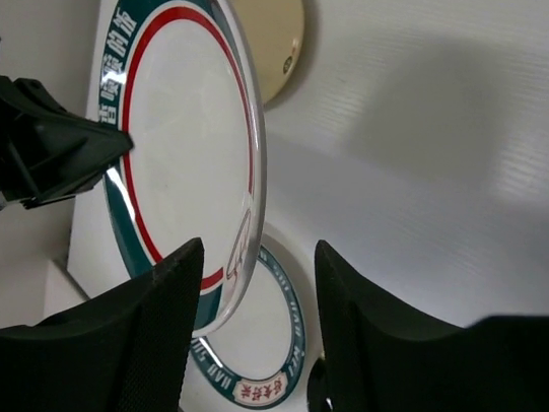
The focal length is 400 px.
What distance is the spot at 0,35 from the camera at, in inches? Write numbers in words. twenty-three inches
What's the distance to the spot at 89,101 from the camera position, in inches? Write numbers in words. twenty-seven inches
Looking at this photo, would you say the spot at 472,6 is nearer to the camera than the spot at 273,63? yes
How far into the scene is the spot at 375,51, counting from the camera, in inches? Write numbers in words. thirteen inches
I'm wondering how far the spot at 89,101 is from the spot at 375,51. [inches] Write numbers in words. twenty-two inches
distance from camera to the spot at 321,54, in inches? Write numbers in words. fourteen inches
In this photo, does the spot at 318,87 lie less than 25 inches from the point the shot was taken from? yes
